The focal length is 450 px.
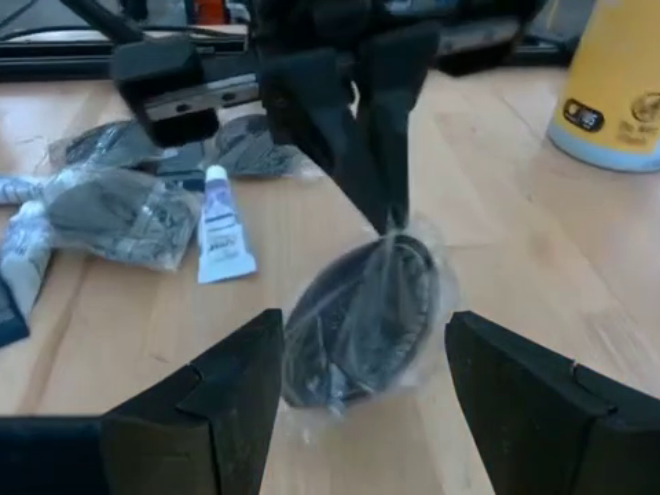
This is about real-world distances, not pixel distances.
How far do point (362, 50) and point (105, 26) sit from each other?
0.41 meters

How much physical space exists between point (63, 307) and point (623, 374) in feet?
1.03

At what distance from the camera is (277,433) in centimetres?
20.7

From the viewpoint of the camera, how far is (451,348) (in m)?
0.10

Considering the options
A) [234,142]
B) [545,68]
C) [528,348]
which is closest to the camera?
[528,348]

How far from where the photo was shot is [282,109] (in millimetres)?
195

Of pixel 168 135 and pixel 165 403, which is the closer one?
pixel 165 403

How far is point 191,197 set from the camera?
1.066 ft

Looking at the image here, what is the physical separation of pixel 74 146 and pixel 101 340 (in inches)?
8.22

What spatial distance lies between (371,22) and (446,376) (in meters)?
0.17

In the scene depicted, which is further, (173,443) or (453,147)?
(453,147)

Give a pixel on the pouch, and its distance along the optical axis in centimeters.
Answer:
(362, 323), 16.5 centimeters

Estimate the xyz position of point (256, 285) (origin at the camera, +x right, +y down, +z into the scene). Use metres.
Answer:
(-0.045, 0.023, 0.277)

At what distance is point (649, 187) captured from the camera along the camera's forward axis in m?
0.36

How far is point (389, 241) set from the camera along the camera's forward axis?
0.17m

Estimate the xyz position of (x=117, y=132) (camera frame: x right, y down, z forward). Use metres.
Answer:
(-0.181, -0.098, 0.379)

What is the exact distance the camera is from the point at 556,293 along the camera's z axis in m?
0.28

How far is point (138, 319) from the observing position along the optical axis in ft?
0.83
